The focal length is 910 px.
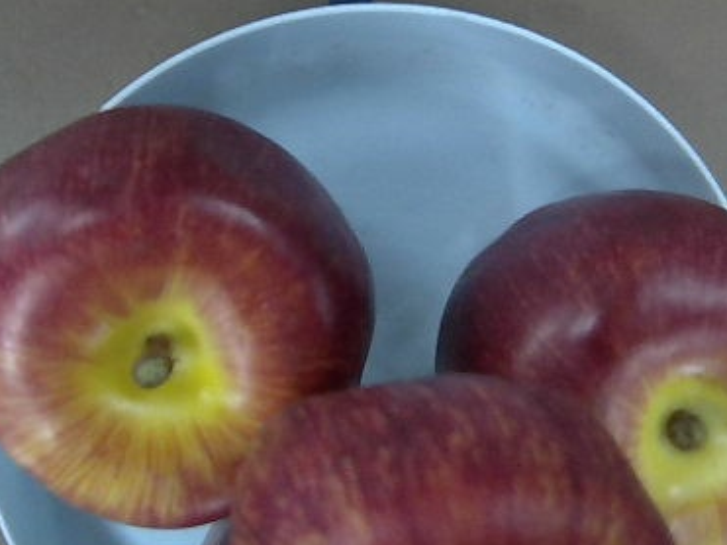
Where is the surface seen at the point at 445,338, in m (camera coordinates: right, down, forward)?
(0.017, 0.014, 0.190)

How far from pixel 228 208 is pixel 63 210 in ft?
0.09

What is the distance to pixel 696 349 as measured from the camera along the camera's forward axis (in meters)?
0.16

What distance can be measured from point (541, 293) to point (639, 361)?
0.069 feet

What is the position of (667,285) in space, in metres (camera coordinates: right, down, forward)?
(0.054, 0.002, 0.161)

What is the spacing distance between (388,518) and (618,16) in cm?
14.5

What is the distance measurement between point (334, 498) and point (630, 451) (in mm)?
70

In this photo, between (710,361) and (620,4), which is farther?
(620,4)

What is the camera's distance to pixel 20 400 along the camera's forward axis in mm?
153

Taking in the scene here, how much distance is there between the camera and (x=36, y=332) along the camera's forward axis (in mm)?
149

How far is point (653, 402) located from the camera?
16.2 cm

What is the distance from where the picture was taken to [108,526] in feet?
0.75

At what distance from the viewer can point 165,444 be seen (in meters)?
0.16

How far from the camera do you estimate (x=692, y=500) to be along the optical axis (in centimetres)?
16.6

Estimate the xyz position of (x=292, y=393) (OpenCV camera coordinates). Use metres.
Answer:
(-0.012, 0.021, 0.158)

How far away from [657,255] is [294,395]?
69mm

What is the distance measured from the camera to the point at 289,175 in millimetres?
163

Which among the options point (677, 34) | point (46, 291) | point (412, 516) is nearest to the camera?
point (412, 516)

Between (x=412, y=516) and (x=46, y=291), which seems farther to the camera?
(x=46, y=291)

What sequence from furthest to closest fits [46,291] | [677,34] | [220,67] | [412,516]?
[677,34], [220,67], [46,291], [412,516]

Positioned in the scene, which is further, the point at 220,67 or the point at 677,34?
the point at 677,34

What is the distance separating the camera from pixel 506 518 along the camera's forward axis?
112mm

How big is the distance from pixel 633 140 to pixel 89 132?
4.66 inches
